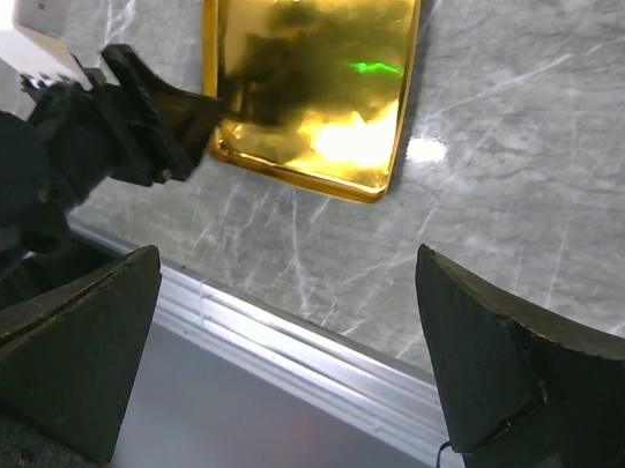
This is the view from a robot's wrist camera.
How far must I push the gripper forward so the fingertips line up with the yellow tray @ (311,24) in centimeters?
roughly 23.5 centimeters
On which side, left or right, of the fingers is the yellow tray @ (311,24)?
right
